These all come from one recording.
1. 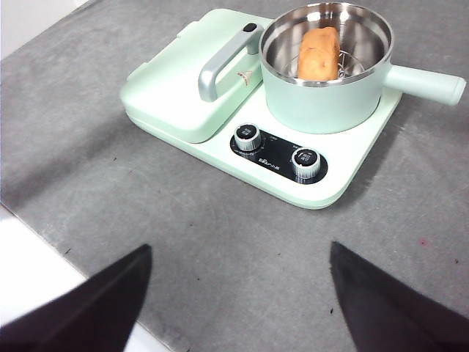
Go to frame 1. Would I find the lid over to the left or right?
left
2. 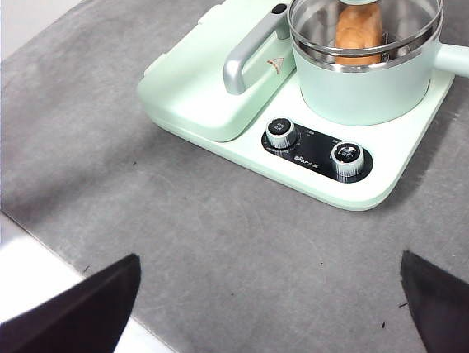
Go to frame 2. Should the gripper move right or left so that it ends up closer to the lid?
right
